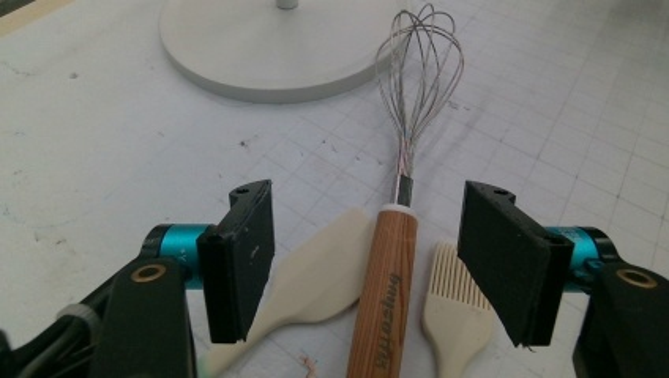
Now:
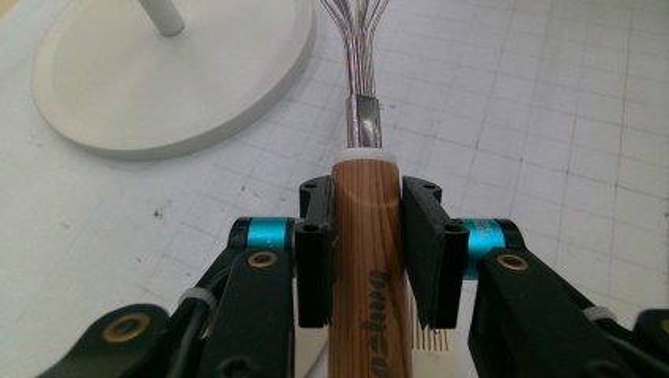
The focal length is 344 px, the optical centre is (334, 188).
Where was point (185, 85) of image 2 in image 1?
[290, 49]
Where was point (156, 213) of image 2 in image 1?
[243, 143]
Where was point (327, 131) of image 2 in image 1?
[406, 114]
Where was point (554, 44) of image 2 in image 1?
[620, 94]
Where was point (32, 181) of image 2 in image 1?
[139, 94]
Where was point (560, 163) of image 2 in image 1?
[612, 187]
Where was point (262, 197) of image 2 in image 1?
[339, 152]
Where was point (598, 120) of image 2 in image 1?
[653, 162]
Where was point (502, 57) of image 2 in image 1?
[571, 93]
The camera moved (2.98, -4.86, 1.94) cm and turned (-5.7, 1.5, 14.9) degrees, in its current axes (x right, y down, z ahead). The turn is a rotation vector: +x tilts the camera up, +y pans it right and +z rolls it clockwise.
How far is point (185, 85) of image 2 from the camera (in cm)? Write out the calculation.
Same point in image 1: (290, 49)
Lens distortion: small
Without the rotation = (290, 49) rotated by (5.7, -1.5, -14.9) degrees = (238, 25)
Disparity in y = 25 − 85 = -60 px
Pixels from centre = 25 − 188 = -163 px
Depth = (focal length × move down − pixels from centre × move ahead) ÷ disparity = (344 × (-4.86) − (-163) × 1.94) ÷ (-60) = (-1671.84 − (-316.22)) ÷ (-60) = -1355.62 ÷ (-60) = 22.6 cm
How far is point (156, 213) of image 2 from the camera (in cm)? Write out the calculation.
Same point in image 1: (243, 143)
Lens distortion: small
Without the rotation = (243, 143) rotated by (5.7, -1.5, -14.9) degrees = (219, 134)
Disparity in y = 134 − 213 = -79 px
Pixels from centre = 134 − 188 = -54 px
Depth = (focal length × move down − pixels from centre × move ahead) ÷ disparity = (344 × (-4.86) − (-54) × 1.94) ÷ (-79) = (-1671.84 − (-104.76)) ÷ (-79) = -1567.08 ÷ (-79) = 19.8 cm
